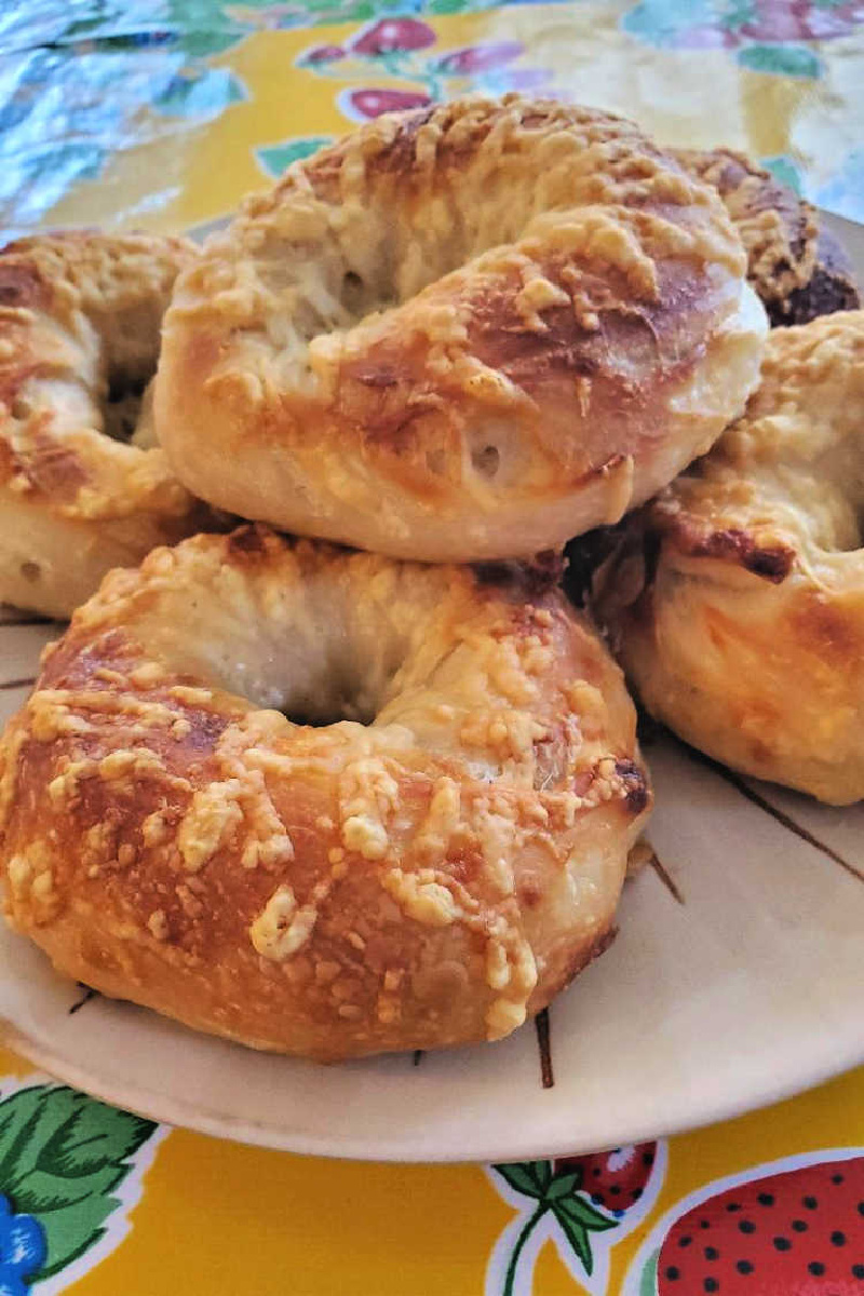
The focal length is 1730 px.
| estimated width of the asiago cheese bagel at (x=461, y=333) | 4.0 inches |
